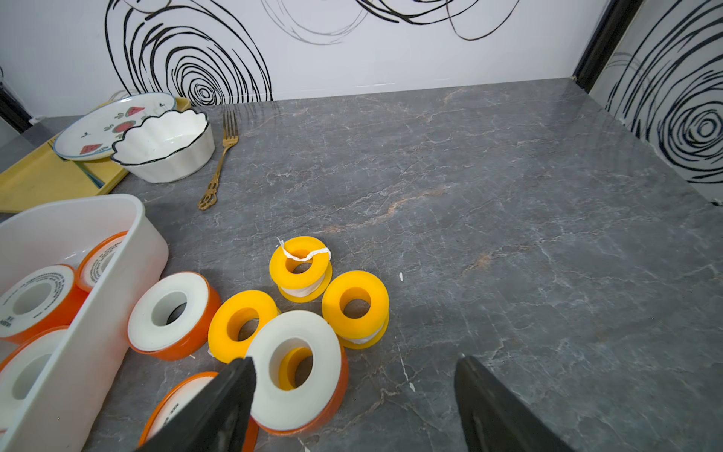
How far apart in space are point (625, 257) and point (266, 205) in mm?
393

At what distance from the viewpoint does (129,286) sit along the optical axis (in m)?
0.227

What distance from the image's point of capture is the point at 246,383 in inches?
3.48

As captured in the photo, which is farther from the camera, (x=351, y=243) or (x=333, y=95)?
(x=333, y=95)

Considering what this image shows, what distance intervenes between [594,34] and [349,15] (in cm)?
43.1

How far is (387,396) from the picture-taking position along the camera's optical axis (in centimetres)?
19.3

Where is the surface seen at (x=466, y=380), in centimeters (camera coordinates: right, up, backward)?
(3.9, -5.0, -8.6)

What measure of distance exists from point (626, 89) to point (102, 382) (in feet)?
2.513

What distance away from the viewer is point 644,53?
0.394 metres

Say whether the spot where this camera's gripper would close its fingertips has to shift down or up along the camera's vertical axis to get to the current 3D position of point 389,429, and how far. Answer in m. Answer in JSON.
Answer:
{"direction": "down", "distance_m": 0.086}

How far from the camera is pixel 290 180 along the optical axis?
36.1 cm

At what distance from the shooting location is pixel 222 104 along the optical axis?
557 millimetres

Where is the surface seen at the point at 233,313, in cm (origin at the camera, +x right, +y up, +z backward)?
(-10.5, -7.2, -22.1)

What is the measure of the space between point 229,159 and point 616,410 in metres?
0.499

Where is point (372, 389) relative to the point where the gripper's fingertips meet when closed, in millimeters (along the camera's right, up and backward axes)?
(14, -69, -102)

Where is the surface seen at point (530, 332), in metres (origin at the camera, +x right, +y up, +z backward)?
(0.148, -0.084, -0.212)

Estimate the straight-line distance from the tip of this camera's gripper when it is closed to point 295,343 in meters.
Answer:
0.104

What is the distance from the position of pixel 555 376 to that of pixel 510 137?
304 mm

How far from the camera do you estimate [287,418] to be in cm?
15.3

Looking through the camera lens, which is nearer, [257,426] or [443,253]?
[257,426]

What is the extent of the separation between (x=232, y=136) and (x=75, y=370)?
0.356m

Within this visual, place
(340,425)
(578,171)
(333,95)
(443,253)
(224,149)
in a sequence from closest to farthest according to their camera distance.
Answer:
1. (340,425)
2. (443,253)
3. (578,171)
4. (224,149)
5. (333,95)

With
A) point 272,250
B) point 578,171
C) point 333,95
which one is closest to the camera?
point 272,250

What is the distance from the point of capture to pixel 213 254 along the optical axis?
0.962 feet

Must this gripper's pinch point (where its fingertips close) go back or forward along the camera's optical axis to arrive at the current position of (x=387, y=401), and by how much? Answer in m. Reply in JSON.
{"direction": "forward", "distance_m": 0.096}

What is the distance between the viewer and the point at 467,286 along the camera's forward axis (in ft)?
0.792

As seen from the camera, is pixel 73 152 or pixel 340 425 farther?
pixel 73 152
